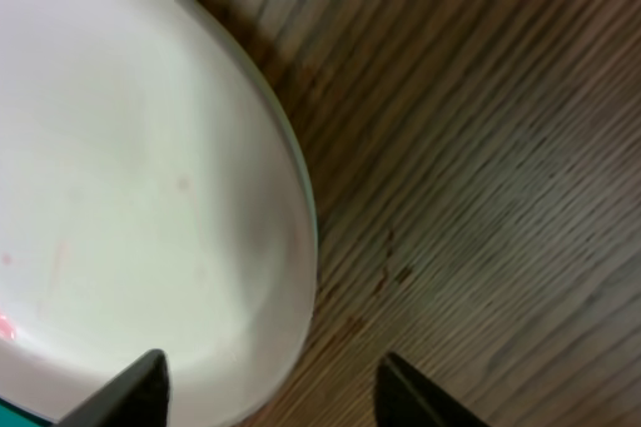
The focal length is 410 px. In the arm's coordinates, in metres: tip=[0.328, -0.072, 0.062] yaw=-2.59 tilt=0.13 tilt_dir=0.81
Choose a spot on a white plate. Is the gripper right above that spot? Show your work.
White plate: at (94, 214)
Spot straight below the gripper: (291, 253)
Offset right in the image ≈ -0.074 m
Offset up in the image ≈ 0.009 m
Image right, in the arm's axes = (cos(yaw), sin(yaw)) = (cos(-2.59), sin(-2.59)) = (-0.852, -0.524)
Image up, in the arm's axes = (-sin(yaw), cos(yaw)) = (0.524, -0.852)
Move = offset right · image right + offset up · image up = -0.074 · (-0.852, -0.524) + 0.009 · (0.524, -0.852) = (0.068, 0.031) m
Goal = tip + move = (0.328, -0.072) + (0.068, 0.031) = (0.396, -0.041) m
Distance to move = √(0.068² + 0.031²) = 0.075 m
Lined up (within 0.02 m)? 0.075 ≥ 0.02, so no
